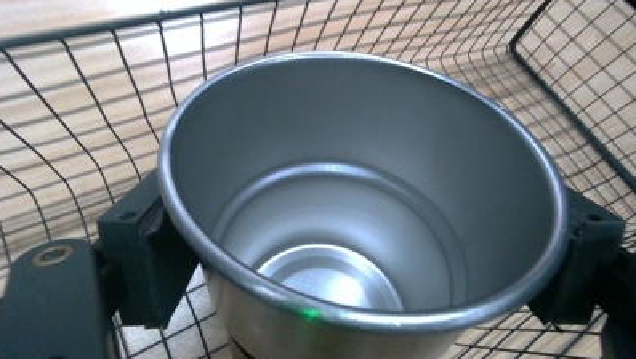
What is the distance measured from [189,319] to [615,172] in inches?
10.44

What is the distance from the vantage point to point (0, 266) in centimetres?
13.3

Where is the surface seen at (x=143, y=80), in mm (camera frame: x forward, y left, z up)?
(184, 93, 52)

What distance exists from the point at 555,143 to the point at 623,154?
4.6cm

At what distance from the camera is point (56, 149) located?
0.519 ft

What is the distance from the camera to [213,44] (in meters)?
0.21

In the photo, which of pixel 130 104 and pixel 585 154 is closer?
pixel 130 104

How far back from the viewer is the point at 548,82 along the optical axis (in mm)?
249

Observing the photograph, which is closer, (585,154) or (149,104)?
(149,104)

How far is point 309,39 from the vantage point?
224 mm

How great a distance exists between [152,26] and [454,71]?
0.19 meters

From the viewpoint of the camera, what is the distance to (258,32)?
0.712 ft

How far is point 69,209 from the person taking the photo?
14.7 cm

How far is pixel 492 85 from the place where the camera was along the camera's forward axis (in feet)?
0.77

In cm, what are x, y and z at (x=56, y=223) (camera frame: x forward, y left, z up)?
(14.4, 10.8, -1.8)

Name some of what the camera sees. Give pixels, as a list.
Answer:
- plain metal cup (358, 185)

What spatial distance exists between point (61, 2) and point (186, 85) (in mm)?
91

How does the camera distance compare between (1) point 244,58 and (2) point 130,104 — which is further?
(1) point 244,58
